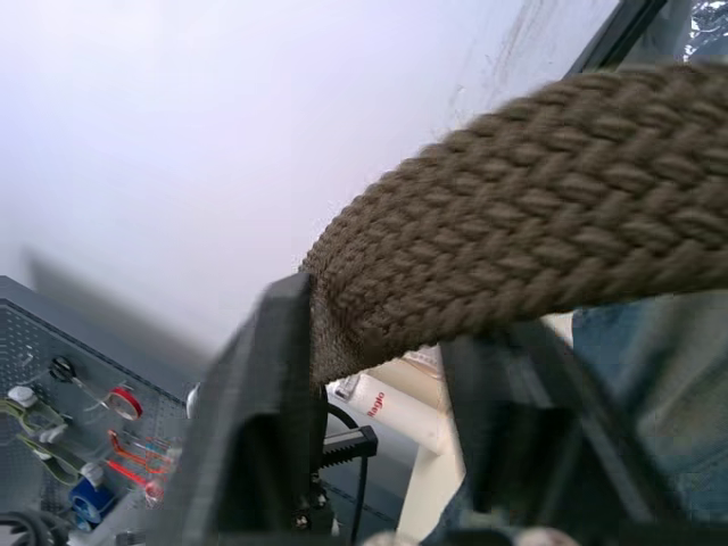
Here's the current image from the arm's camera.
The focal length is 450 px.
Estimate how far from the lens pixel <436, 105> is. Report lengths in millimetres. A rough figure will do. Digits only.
664

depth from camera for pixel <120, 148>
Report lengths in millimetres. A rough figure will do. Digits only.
833

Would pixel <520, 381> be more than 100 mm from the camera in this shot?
no

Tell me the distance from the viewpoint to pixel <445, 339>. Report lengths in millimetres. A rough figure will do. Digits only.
66

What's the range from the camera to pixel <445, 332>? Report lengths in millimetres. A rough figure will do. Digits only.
65

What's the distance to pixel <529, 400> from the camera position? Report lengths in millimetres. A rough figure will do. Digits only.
61

